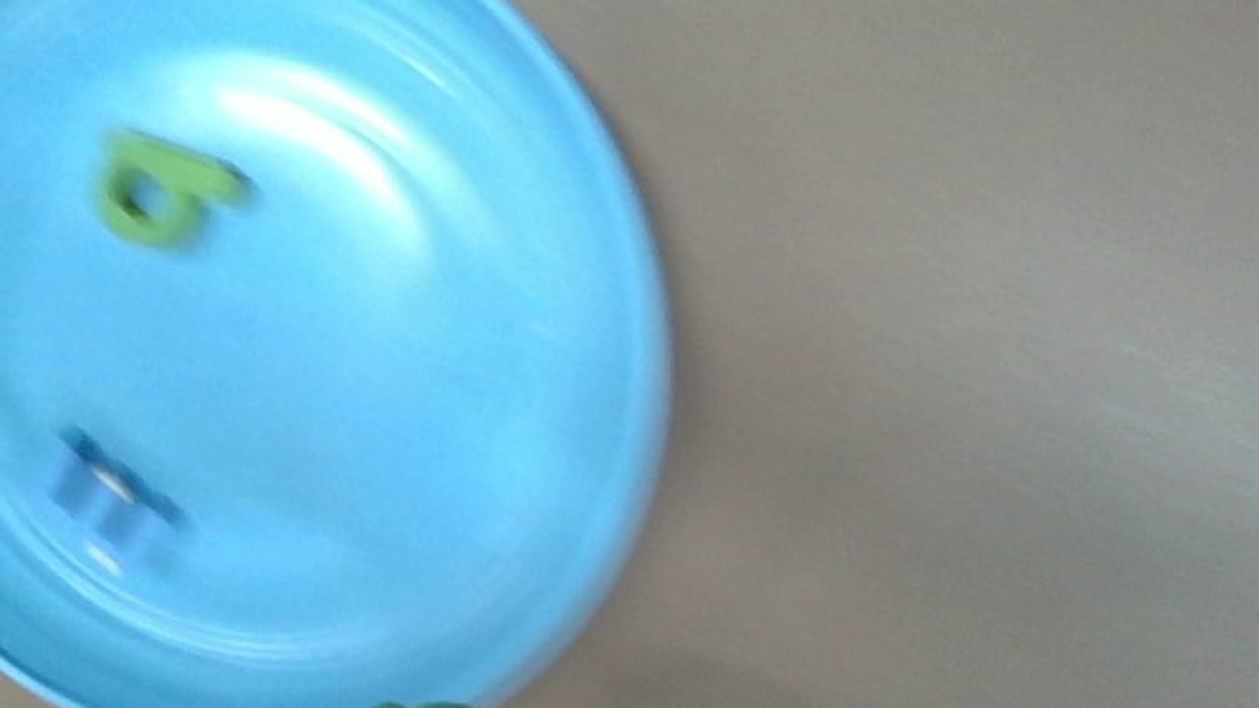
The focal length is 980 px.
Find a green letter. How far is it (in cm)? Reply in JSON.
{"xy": [173, 188], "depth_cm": 22.3}
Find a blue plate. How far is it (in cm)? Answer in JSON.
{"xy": [433, 463], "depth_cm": 23.9}
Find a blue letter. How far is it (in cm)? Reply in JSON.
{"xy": [115, 496], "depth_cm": 24.9}
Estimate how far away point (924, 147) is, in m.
0.21
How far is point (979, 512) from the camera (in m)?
0.23
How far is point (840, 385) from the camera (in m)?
0.23
